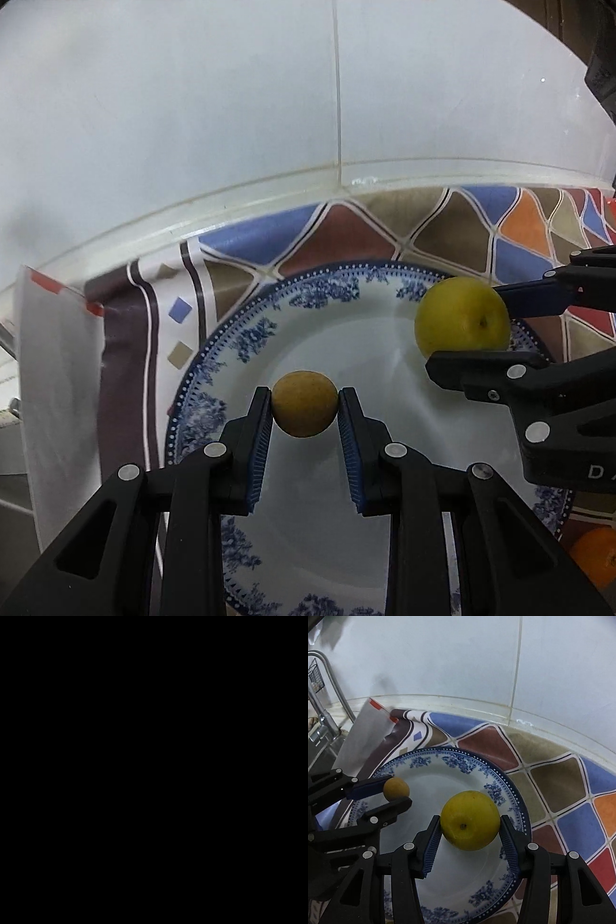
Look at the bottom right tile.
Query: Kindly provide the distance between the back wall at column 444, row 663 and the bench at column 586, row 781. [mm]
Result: I'd say 241 mm.
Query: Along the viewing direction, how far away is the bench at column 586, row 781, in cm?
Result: Maybe 13.8 cm.
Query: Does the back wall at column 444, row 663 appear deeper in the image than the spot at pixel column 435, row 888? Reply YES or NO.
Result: YES
